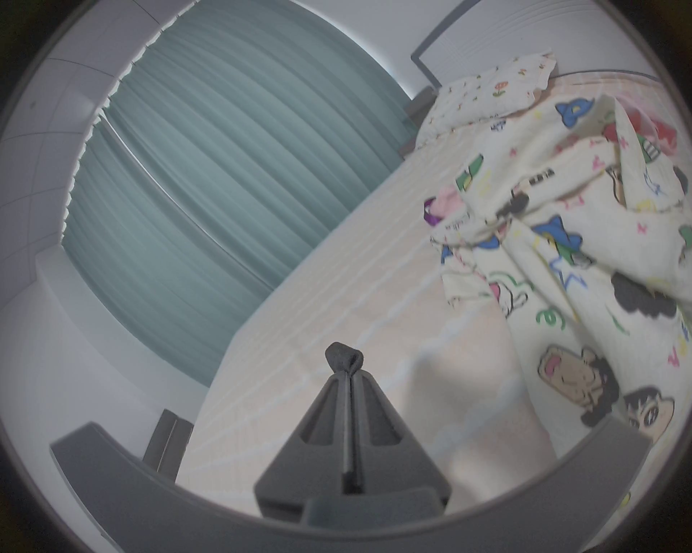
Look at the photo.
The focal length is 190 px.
(1) Say the depth of pixel [323, 252]. Answer in meters. No need to be exact. Reply in plain English.
Solution: Seen from the camera, pixel [323, 252] lies at a depth of 0.76 m.
(2) Which is the more distant of pixel [315, 128] and pixel [243, 436]? Reply in plain English.
Solution: Between pixel [243, 436] and pixel [315, 128], the one that lies farther from the camera is pixel [315, 128].
(3) Tell me the distance from the camera to pixel [231, 212]. Answer in meters. No need to be exact. Reply in plain English.
Solution: The estimated depth of pixel [231, 212] from the camera is 1.12 m.
(4) Please tell me the depth of pixel [478, 241] as seen from the camera. Answer in meters. No need to be exact. Reply in plain English.
Solution: The range from the camera to pixel [478, 241] is 0.14 m.
(5) If I'm looking through this camera, how far away is pixel [318, 192]? Answer in meters. No need to be exact. Reply in plain English.
Solution: From the lens, pixel [318, 192] is about 1.18 m away.
(6) Need depth of pixel [434, 277] from the camera. Answer in meters. No need to be exact. Reply in plain English.
Solution: In camera coordinates, pixel [434, 277] has a depth of 0.22 m.
